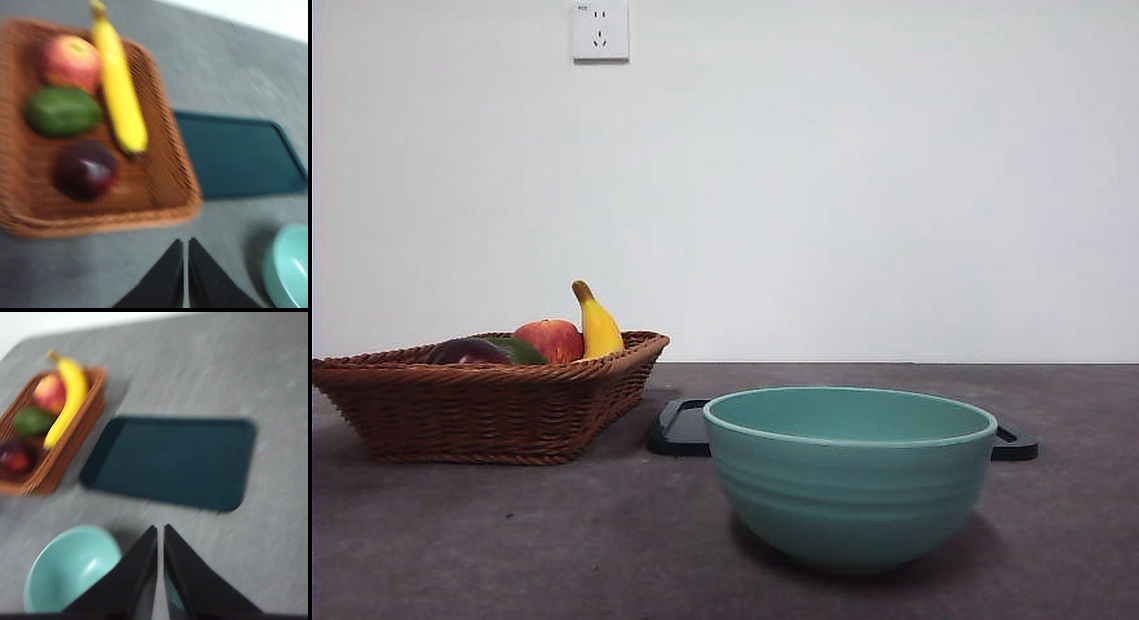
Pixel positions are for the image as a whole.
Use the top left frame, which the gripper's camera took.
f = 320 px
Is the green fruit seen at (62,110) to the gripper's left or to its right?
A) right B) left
B
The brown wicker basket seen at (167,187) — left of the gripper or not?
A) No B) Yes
B
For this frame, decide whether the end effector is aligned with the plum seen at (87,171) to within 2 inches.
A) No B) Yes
A
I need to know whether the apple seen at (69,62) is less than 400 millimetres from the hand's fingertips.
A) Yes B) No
A
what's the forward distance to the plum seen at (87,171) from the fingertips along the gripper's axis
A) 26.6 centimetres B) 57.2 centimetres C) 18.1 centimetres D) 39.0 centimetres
C
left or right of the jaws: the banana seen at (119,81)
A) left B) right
A
